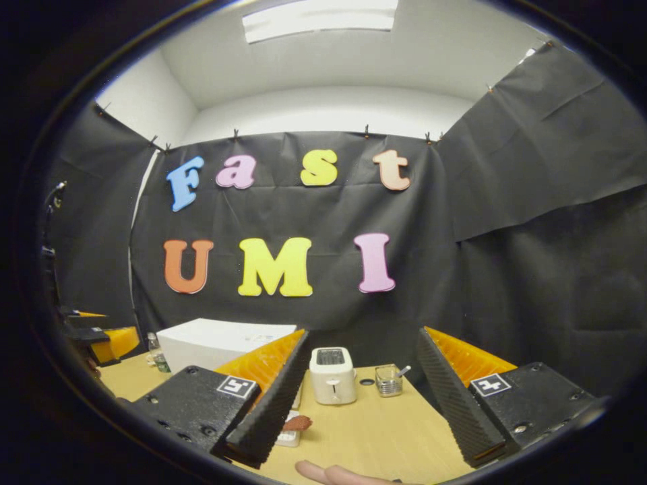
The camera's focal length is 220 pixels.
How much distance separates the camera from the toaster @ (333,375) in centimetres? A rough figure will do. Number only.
49
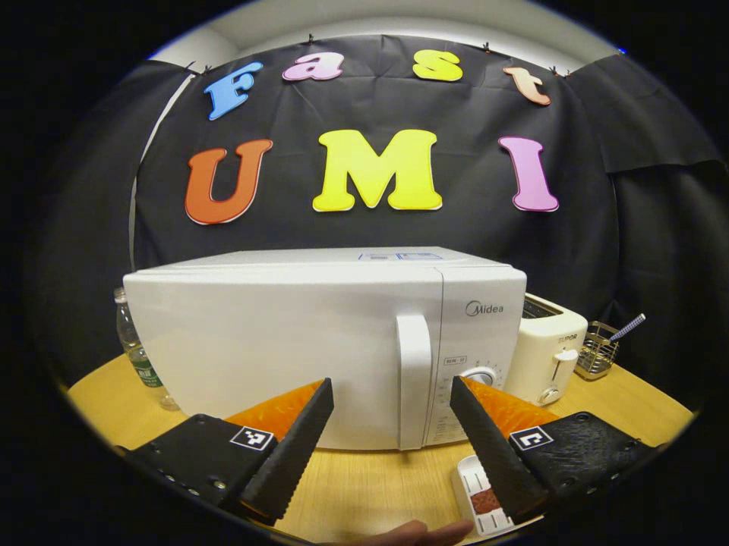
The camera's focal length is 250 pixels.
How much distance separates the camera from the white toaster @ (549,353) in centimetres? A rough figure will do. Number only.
21
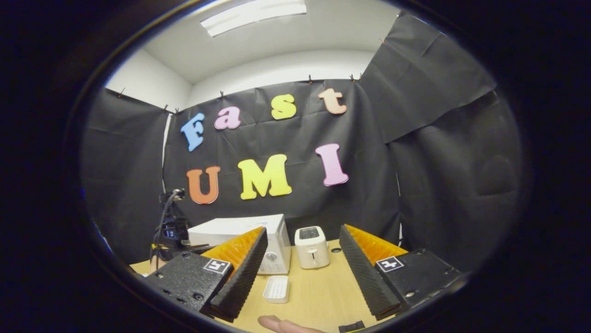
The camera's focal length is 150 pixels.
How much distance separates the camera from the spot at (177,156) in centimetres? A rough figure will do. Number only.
89
